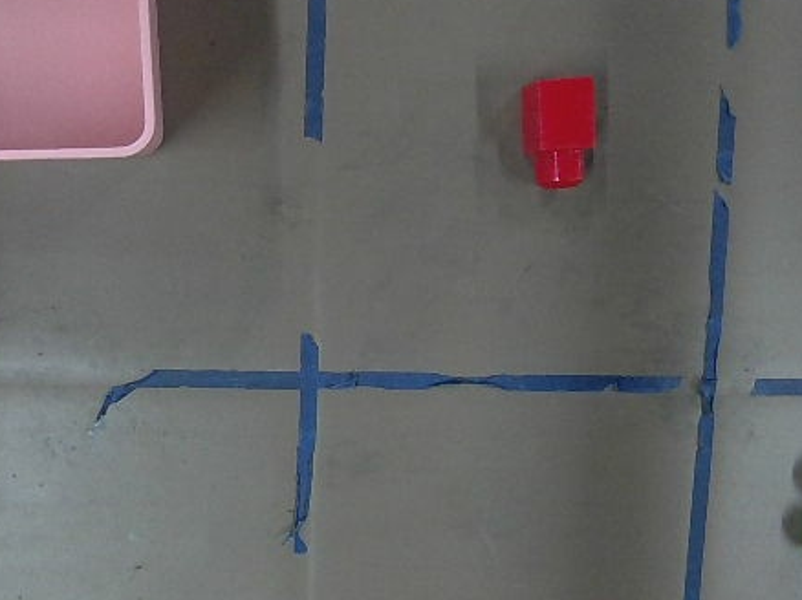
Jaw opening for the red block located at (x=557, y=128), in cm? 3.8 cm
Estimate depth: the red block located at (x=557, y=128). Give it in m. 0.448 m
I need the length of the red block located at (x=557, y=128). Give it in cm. 5.8 cm
